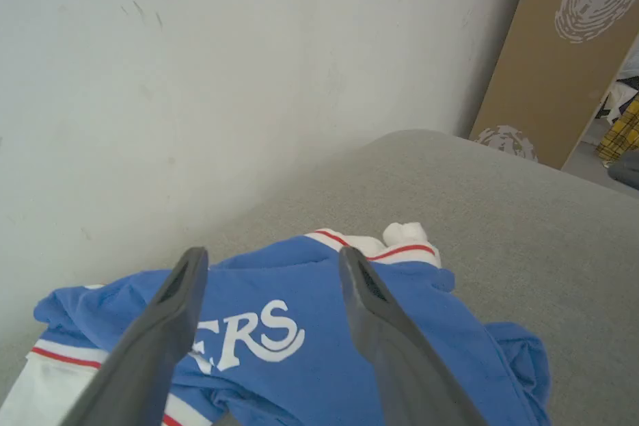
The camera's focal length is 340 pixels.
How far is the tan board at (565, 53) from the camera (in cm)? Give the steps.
Actual size ≈ 24.1 cm
Edges: (508, 32), (616, 72)
Size in the image = √((616 - 508)² + (72 - 32)²) = 115 px
Depth = focal length × actual size / size in the image = 340 × 24.1 / 115 = 71.3 cm
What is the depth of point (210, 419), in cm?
19.8
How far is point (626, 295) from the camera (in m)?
0.287
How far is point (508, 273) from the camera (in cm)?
30.4
